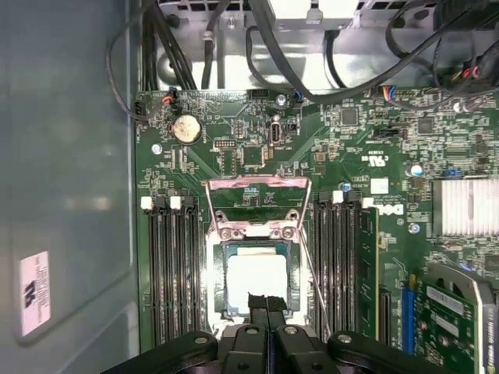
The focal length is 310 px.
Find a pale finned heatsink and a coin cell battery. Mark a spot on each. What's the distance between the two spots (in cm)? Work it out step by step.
Pale finned heatsink: pixel (467, 206), depth ≈ 22.9 cm
Coin cell battery: pixel (186, 129), depth ≈ 22.9 cm
Gap across the image ≈ 21.8 cm
Depth gap = 22.9 - 22.9 = 0.0 cm
Total distance = sqrt(gap across the image^2 + depth gap^2) = sqrt(21.8^2 + 0.0^2) = 21.8 cm
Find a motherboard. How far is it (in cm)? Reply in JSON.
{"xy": [351, 132], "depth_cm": 23.6}
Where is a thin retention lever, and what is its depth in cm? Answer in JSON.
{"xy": [313, 276], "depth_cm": 23.5}
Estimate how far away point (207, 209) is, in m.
0.236
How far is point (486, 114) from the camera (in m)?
0.235
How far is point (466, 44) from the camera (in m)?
0.236
